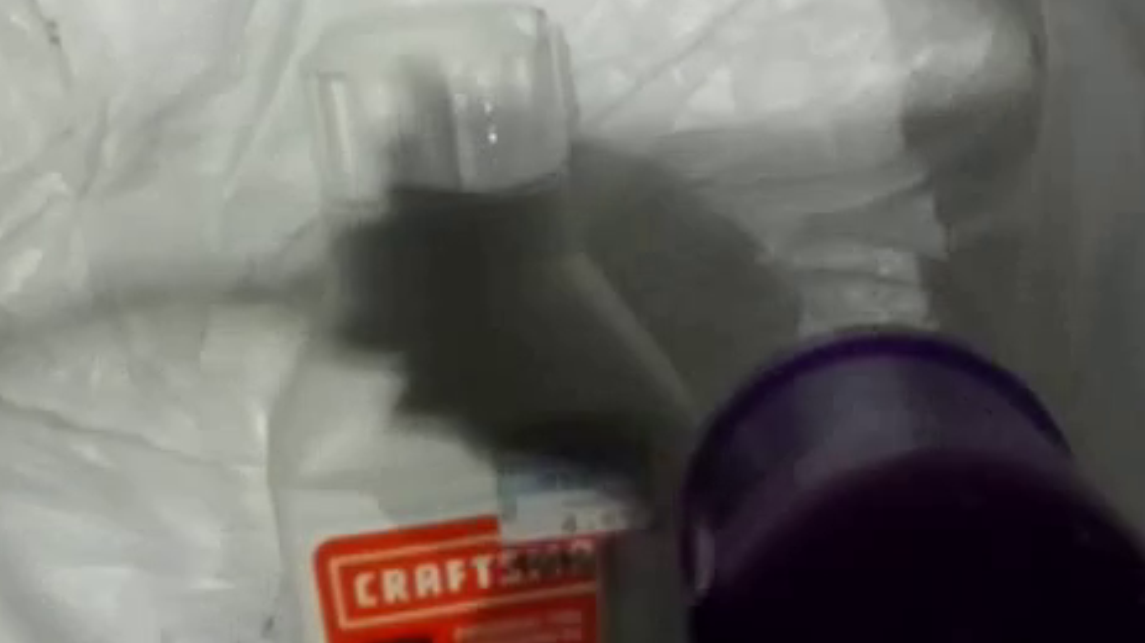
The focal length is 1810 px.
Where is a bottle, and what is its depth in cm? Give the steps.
Pixel: (480, 424)
Edges: (283, 393), (683, 393)
Apparent size = 683 − 283 = 400 px
Physical size ≈ 5.6 cm
Distance from the camera = focal length × physical size / apparent size = 1810 × 5.6 / 400 = 25.3 cm
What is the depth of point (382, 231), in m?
0.245
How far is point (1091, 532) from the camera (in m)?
0.148
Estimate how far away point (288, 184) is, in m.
0.246
